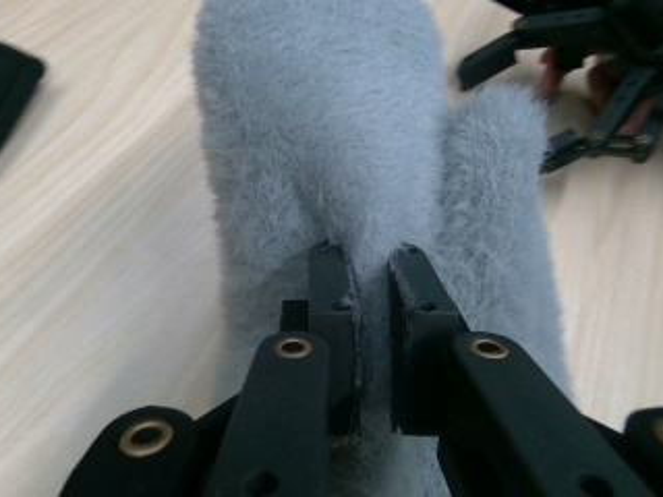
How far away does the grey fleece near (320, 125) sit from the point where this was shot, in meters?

0.11 m

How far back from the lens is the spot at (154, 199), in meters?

0.22 m

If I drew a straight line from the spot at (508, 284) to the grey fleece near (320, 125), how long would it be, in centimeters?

6 cm

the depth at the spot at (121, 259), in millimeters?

201 mm

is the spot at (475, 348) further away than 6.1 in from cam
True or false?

false

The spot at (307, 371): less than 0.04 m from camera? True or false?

false

